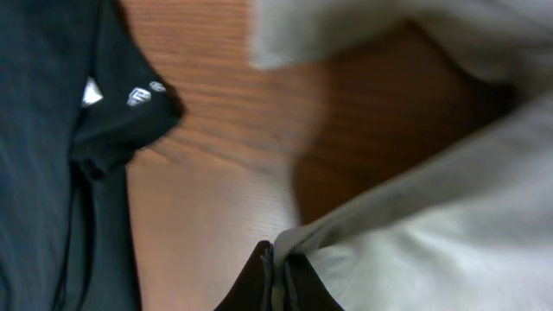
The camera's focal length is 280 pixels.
real distance pixel (103, 257) to pixel (52, 117): 5.3 inches
measured depth of pixel (320, 39): 8.6 inches
viewer distance to pixel (47, 288): 10.5 inches
pixel (103, 257) depth (from camera): 10.4 inches
